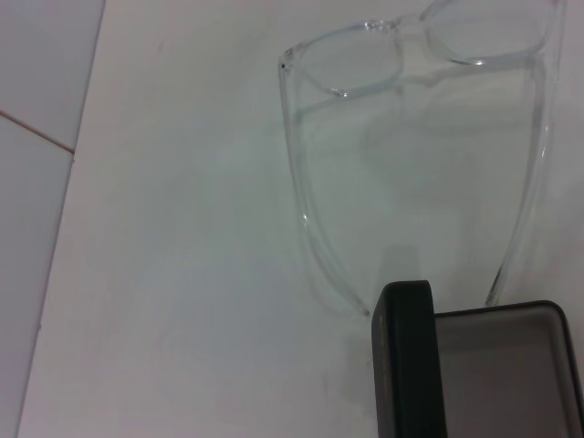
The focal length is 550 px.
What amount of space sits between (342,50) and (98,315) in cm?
24.1

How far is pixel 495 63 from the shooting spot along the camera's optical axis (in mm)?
298

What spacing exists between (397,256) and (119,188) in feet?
0.749

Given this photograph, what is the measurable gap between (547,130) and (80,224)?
1.063 feet

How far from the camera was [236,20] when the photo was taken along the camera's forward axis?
41.7cm

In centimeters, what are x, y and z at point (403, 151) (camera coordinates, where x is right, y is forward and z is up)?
(6.5, 30.8, 3.9)

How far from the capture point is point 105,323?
37.7 centimetres

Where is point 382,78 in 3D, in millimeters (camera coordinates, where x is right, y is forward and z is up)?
(57, 332, 85)

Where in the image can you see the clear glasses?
(297,147)

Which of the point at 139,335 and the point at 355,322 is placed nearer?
the point at 355,322

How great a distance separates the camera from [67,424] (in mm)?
364

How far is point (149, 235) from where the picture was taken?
385 millimetres

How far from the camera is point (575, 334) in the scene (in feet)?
0.778

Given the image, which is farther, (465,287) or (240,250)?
(240,250)

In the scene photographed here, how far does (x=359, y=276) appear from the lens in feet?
0.970

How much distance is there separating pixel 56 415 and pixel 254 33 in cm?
29.6

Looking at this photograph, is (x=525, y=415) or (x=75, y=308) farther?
(x=75, y=308)

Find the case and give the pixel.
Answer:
[406, 366]

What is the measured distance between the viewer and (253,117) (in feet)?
1.230
